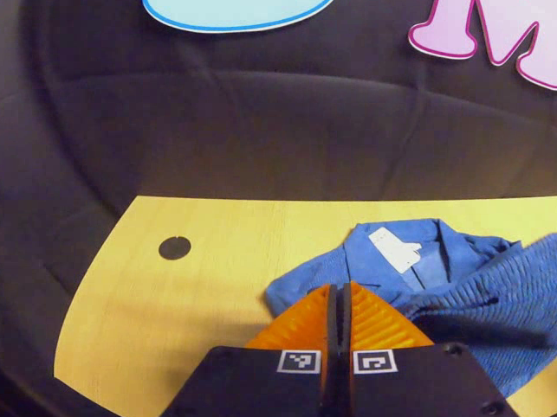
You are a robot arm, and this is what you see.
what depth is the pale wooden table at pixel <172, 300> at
Around 353 millimeters.
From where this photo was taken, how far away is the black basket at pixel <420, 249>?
No black basket visible.
